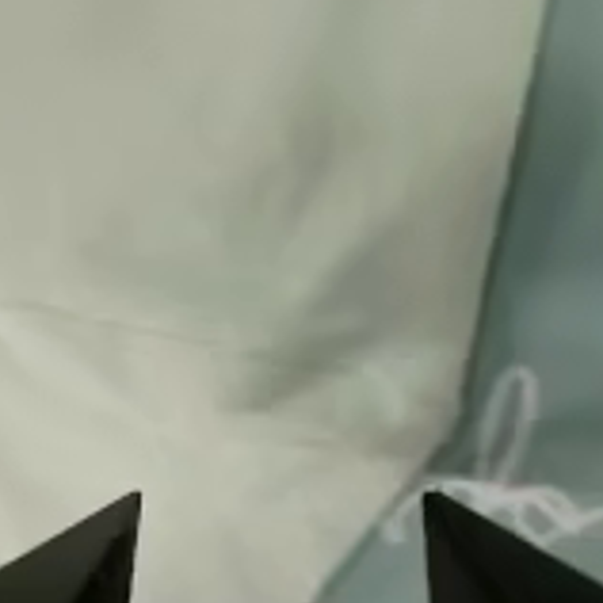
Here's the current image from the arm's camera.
How far does the camera sit from point 505,444? Give it in centimetres. A rough figure will do. Digits only. 16
Between point 55,207 and point 372,97, which is at greater depth? point 55,207
Quick check: how far is point 372,97 from point 280,9? Give it in centimetres. A rough figure will do. Digits only. 2
Point 540,246 and point 440,562: which one is nearer to the camera? point 540,246
Work out how far point 448,337 is from the camera's viewpoint. Give it in centimetres. A rough figure will do. Digits only. 16
Depth estimate for point 280,9, please. Give it in centimetres. A rough figure will do. Digits only. 15
